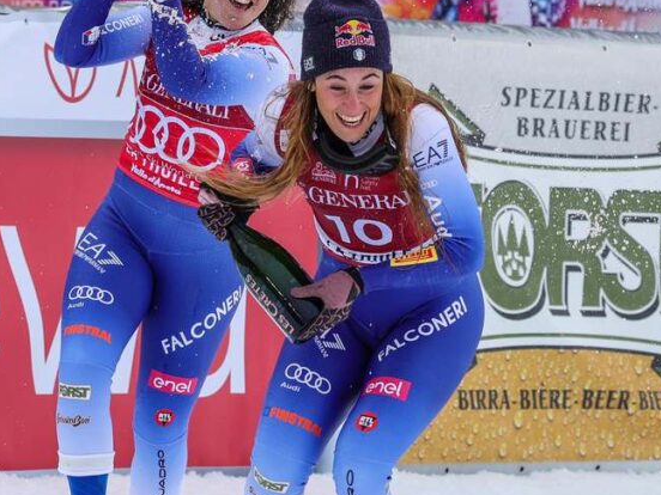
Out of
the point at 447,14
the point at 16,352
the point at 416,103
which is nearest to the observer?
the point at 416,103

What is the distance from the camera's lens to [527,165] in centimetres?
1532

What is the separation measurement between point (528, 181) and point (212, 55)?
5.53 meters

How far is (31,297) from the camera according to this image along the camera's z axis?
13.6m

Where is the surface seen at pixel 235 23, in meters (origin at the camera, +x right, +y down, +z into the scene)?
(-0.28, -0.67, 10.09)

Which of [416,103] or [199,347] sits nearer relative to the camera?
[416,103]

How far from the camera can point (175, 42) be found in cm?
985

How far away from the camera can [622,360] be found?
1563 cm

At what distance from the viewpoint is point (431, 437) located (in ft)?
48.9

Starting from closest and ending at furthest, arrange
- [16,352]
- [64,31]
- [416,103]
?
[416,103] < [64,31] < [16,352]

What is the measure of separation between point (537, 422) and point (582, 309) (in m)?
0.59

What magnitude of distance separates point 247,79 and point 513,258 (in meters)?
5.36

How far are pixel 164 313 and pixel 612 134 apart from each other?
5803 mm

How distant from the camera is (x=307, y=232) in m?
14.6

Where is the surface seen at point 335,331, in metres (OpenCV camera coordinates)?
(0.01, 0.22, 8.88)

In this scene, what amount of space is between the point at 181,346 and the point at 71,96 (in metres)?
3.80

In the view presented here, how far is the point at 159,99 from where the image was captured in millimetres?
10186

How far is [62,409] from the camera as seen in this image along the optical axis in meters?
9.71

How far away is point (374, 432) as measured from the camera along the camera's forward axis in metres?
8.44

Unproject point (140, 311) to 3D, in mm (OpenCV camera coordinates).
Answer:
(-564, 190, 10075)

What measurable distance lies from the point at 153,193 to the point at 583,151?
18.9 feet

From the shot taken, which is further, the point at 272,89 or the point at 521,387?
the point at 521,387

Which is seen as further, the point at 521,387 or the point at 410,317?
the point at 521,387
